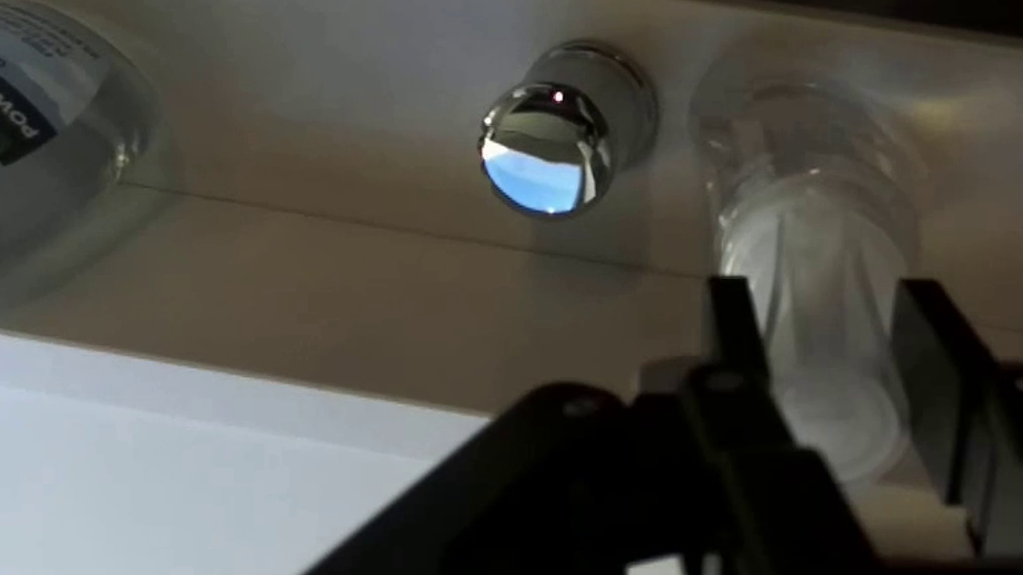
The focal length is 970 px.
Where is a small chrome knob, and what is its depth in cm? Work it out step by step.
Pixel: (568, 128)
Opposite edges: (519, 84), (613, 178)
Apparent size = √((613 - 519)² + (178 - 84)²) = 133 px
Physical size ≈ 3.7 cm
Distance = focal length × physical size / apparent size = 970 × 3.7 / 133 = 27.0 cm
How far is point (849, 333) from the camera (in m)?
0.177
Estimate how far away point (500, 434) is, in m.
0.114
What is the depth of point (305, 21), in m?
0.327
